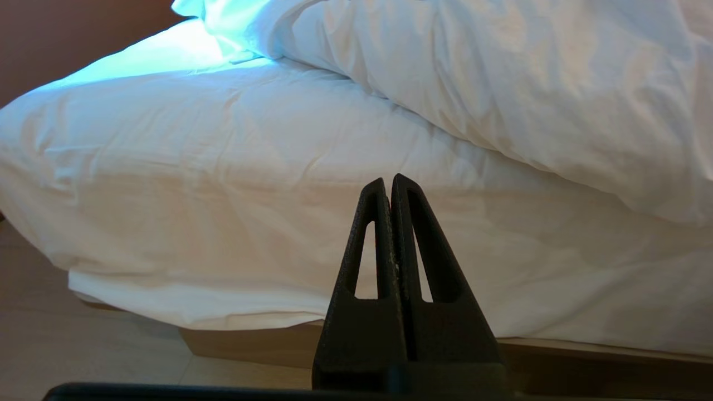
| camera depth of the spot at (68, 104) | 49 centimetres |
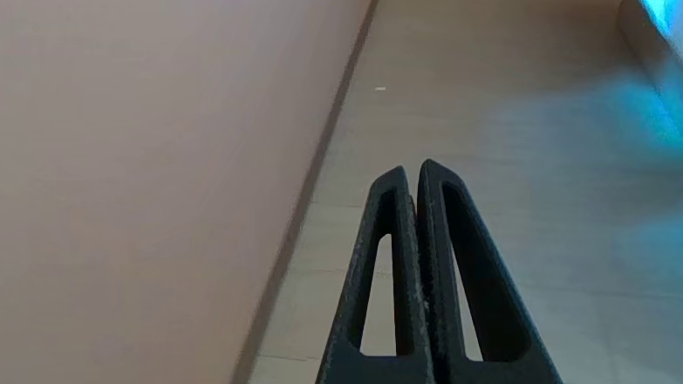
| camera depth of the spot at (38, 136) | 41 centimetres |
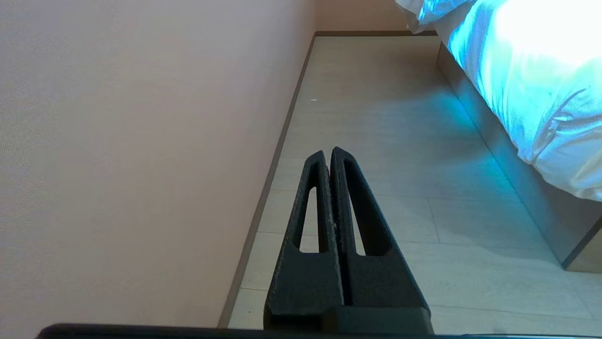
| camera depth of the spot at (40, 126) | 26 centimetres |
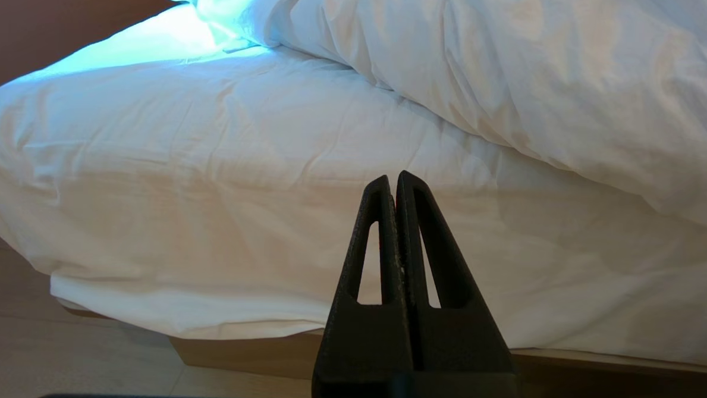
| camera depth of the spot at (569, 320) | 43 centimetres |
